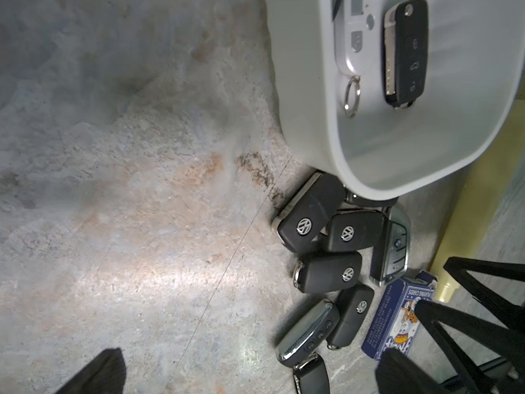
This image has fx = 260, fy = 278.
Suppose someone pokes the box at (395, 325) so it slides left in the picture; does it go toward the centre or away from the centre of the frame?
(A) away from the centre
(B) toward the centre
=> B
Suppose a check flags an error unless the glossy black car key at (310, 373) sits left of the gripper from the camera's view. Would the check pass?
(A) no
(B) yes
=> A
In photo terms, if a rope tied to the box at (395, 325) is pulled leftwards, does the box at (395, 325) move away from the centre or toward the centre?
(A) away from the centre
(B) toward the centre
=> B
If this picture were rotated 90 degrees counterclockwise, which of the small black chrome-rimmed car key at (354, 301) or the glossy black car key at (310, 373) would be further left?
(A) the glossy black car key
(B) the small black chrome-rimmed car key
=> B
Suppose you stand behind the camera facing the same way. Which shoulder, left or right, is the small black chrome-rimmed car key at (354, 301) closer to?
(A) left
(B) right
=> B
